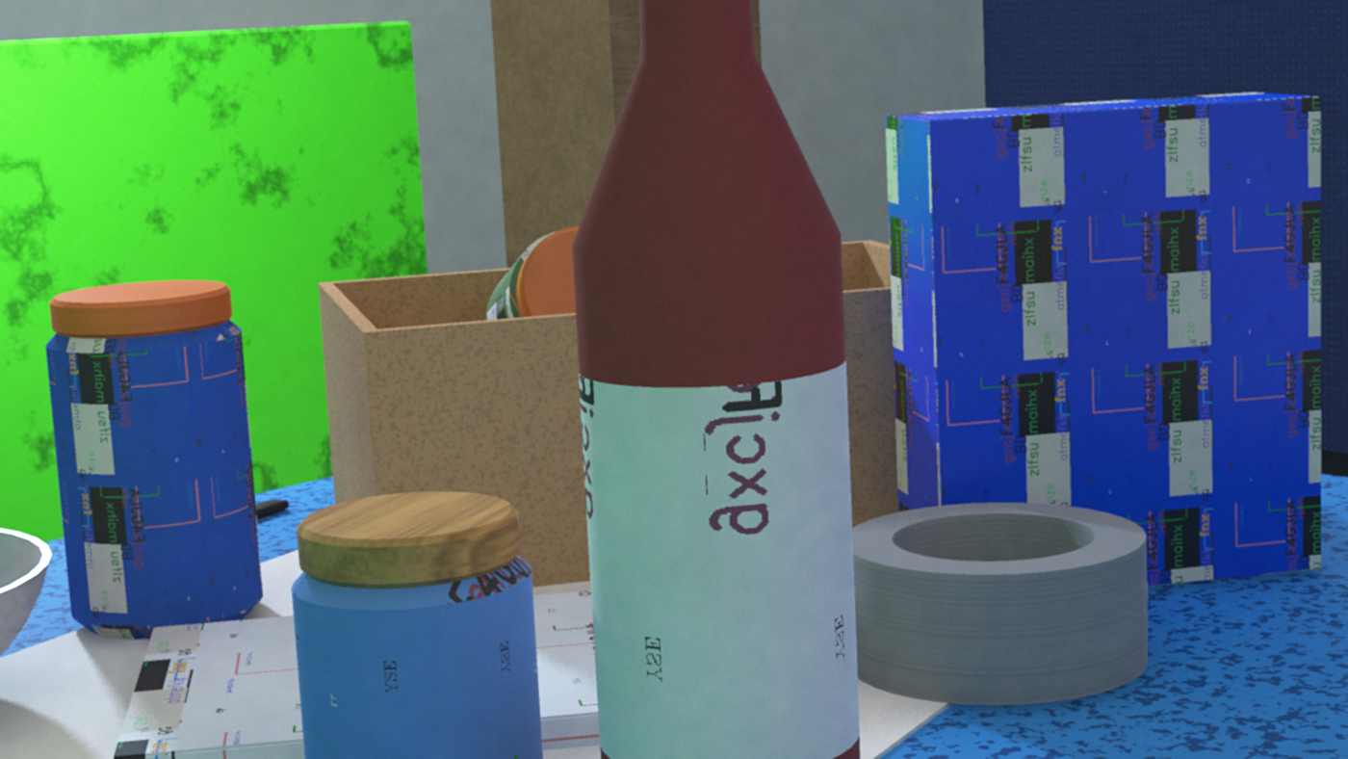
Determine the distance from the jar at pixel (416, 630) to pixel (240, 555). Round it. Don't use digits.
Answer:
thirteen inches
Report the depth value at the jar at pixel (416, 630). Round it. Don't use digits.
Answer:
twenty-six inches
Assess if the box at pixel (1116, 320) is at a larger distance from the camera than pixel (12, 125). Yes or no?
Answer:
no
